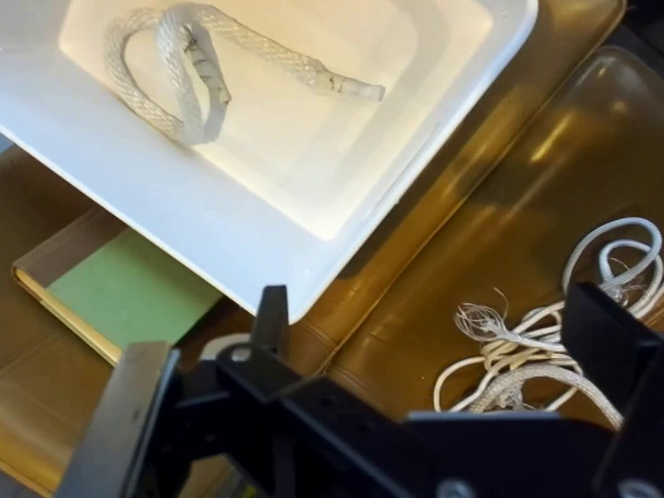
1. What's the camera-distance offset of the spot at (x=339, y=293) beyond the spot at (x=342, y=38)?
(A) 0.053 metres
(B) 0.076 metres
B
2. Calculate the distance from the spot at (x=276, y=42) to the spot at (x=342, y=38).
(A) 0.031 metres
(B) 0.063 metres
B
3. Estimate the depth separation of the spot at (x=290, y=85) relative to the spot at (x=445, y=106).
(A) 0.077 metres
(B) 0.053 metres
A
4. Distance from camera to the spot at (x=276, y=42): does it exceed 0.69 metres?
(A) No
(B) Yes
A
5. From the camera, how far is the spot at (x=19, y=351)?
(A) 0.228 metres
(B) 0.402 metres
B
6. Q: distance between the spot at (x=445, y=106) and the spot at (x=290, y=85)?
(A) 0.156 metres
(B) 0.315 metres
A
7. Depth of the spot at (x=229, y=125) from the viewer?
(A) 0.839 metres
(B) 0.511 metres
B
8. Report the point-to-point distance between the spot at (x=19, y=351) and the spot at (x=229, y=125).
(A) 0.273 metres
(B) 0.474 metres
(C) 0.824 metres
A
